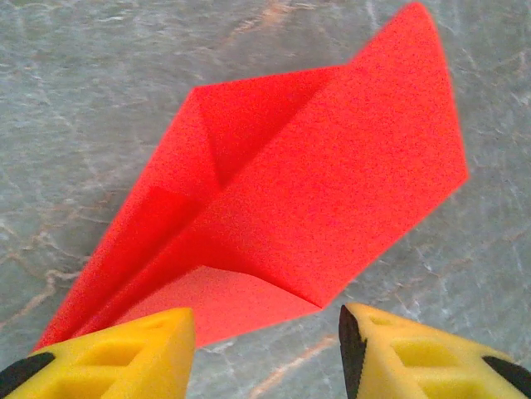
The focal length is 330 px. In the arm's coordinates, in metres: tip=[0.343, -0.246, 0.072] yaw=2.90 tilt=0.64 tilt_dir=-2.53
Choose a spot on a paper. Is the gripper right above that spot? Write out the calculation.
Paper: at (315, 191)
Spot straight below the gripper: (214, 282)
Gap right in the image ≈ 0.043 m
Gap up in the image ≈ 0.039 m
Image right, in the arm's axes = (cos(yaw), sin(yaw)) = (cos(2.90), sin(2.90)) = (-0.971, 0.239)
Image up, in the arm's axes = (-sin(yaw), cos(yaw)) = (-0.239, -0.971)
Move = gap right · image right + gap up · image up = 0.043 · (-0.971, 0.239) + 0.039 · (-0.239, -0.971) = (-0.051, -0.028) m
Goal = tip + move = (0.343, -0.246) + (-0.051, -0.028) = (0.292, -0.274) m
Length of the move = √((-0.051)² + (-0.028)²) = 0.058 m
Lined up (within 0.02 m)? 0.058 ≥ 0.02, so no
